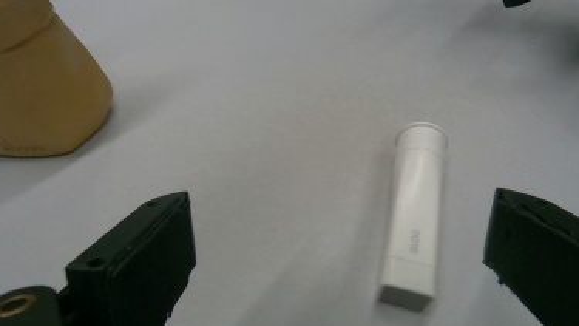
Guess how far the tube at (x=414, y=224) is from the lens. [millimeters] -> roughly 133 mm
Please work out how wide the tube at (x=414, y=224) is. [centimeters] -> roughly 1.9 cm
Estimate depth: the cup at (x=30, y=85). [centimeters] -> roughly 16.1 cm
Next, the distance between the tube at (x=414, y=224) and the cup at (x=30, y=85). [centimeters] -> roughly 19.0 cm
